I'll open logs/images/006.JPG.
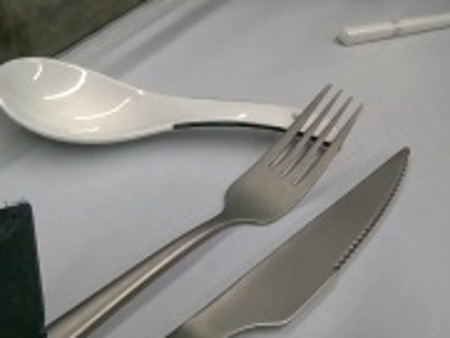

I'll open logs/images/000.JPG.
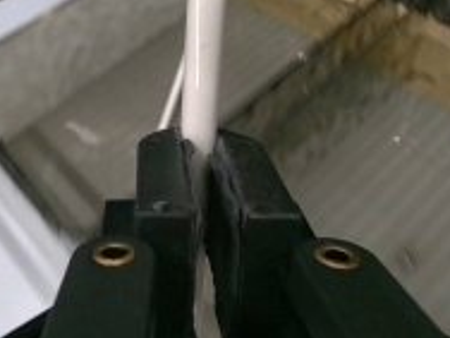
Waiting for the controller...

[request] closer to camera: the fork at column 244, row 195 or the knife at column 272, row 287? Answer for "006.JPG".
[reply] knife
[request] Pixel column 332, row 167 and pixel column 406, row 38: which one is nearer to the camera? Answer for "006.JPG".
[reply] pixel column 332, row 167
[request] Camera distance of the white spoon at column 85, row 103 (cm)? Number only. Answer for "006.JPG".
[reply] 22.1
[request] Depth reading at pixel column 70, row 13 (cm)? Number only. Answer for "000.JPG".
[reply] 33.9
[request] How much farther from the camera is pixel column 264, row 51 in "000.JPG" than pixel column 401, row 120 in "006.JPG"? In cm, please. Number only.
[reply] 15.8
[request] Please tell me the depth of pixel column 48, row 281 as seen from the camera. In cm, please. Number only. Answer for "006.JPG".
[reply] 17.2
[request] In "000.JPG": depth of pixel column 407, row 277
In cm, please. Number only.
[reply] 29.8
